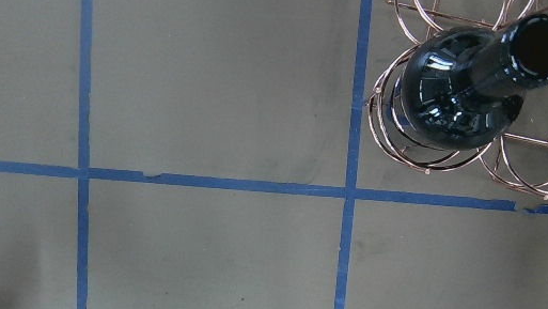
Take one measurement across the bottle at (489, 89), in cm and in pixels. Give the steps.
Actual span ≈ 6.0 cm
Edges: (479, 28), (497, 133)
Apparent span = √((497 - 479)² + (133 - 28)²) = 107 px
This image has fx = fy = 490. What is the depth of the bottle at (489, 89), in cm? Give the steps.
Depth = focal length · actual span / apparent span = 490 · 6.0 / 107 = 27.5 cm
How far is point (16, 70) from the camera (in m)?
0.437
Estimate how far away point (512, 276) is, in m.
0.469
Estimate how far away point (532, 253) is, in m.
0.465
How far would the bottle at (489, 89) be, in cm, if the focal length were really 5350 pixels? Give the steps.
Depth = focal length · actual span / apparent span = 5350 · 6.0 / 107 = 300.0 cm
